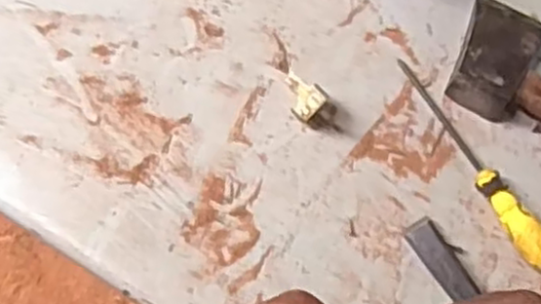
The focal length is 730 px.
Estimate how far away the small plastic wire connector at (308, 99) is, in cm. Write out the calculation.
Opposite edges: (286, 74), (324, 120)
Physical size: about 5.1 cm
Size in the image = sqrt((324 - 286)^2 + (120 - 74)^2) = 60 px
Distance from the camera = focal length * physical size / size in the image = 730 * 5.1 / 60 = 62.0 cm
